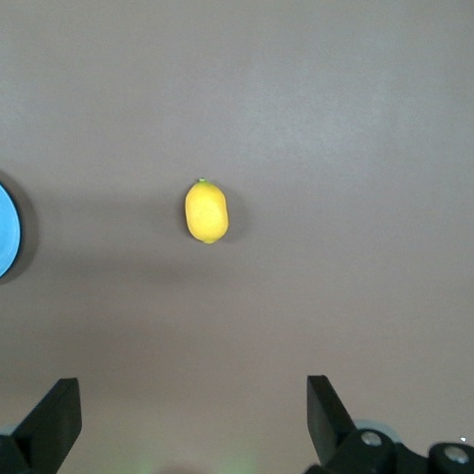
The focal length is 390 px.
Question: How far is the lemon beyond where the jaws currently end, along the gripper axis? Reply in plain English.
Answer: Estimated 14.6 inches.

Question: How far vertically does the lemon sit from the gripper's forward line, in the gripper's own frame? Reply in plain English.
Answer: 2.6 inches up.

